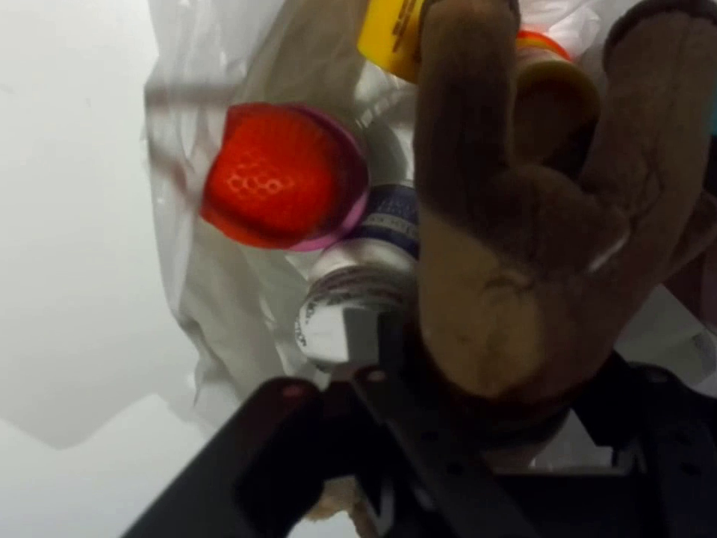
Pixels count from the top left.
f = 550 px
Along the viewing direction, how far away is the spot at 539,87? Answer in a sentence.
Relative to the camera, the spot at 539,87 sits at a depth of 174 mm.
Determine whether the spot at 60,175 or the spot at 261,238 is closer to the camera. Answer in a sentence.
Comparing how far the spot at 60,175 and the spot at 261,238 are from the camera, the nearer is the spot at 261,238.
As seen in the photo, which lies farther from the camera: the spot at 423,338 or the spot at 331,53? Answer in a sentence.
Of the spot at 423,338 and the spot at 331,53, the one with the larger depth is the spot at 331,53.
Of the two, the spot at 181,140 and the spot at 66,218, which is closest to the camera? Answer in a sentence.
Of the spot at 181,140 and the spot at 66,218, the shallower in depth is the spot at 181,140.
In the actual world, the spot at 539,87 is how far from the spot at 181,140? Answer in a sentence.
The segment joining the spot at 539,87 and the spot at 181,140 has a length of 111 mm.
